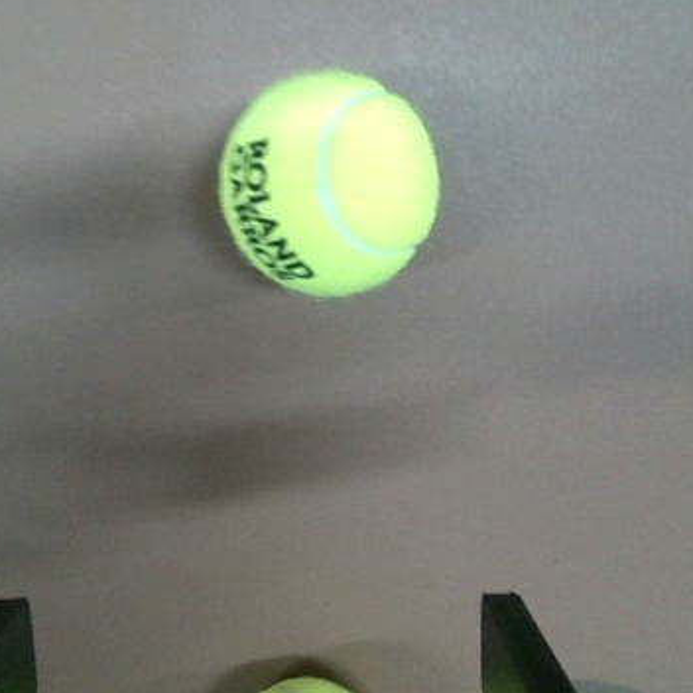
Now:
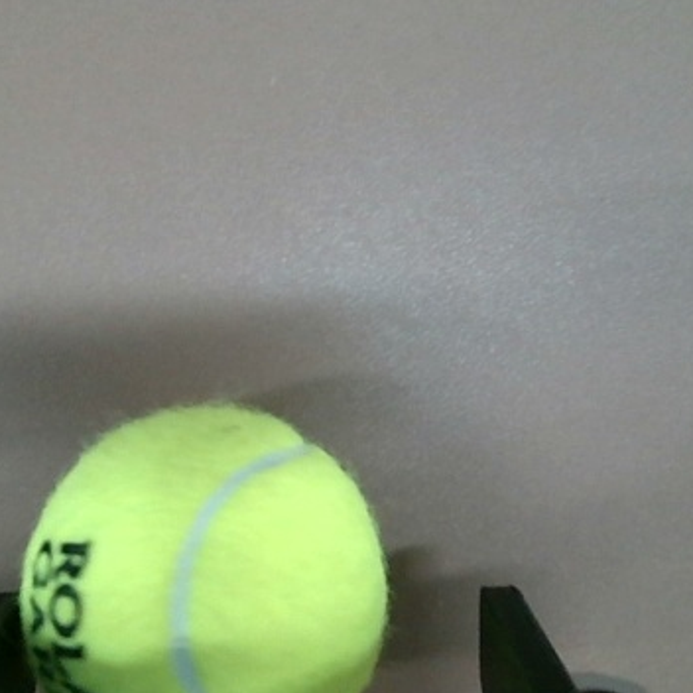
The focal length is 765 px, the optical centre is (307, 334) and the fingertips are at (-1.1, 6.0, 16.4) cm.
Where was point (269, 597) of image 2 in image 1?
[373, 165]
